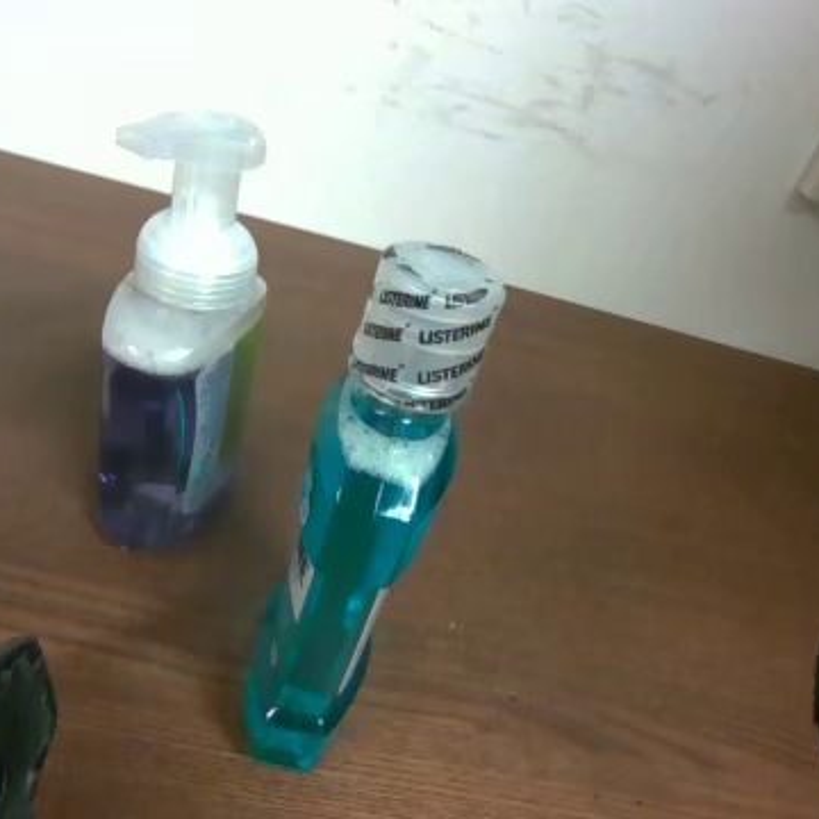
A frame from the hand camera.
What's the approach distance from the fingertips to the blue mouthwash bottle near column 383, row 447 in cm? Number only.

9.2

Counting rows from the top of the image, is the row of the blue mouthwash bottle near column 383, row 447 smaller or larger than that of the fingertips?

smaller

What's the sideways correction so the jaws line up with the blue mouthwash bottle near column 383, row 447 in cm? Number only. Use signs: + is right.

-0.6

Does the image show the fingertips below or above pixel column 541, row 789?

above

